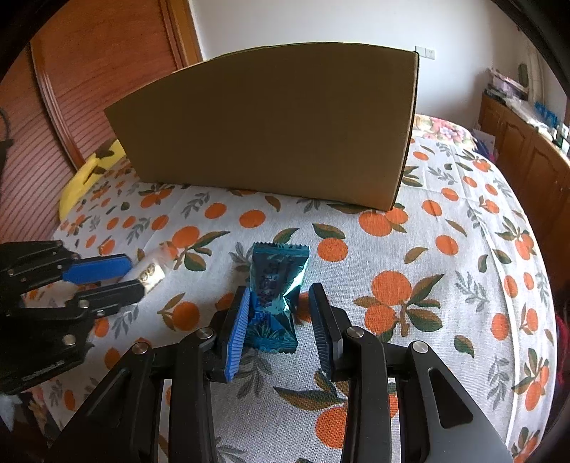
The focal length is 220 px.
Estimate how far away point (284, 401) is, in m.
0.089
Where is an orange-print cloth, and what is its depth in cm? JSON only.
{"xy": [410, 256], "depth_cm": 13.3}
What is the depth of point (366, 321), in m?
0.111
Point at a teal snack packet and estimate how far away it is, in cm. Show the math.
Location: (276, 296)
Endpoints: (251, 294), (297, 300)
Span in the image = sqrt((297 - 251)**2 + (300 - 294)**2) = 46 px
True span ~ 2.5 cm
Depth = focal length * true span / span in the image = 220 * 2.5 / 46 = 12.0 cm
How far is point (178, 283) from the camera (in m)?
0.146
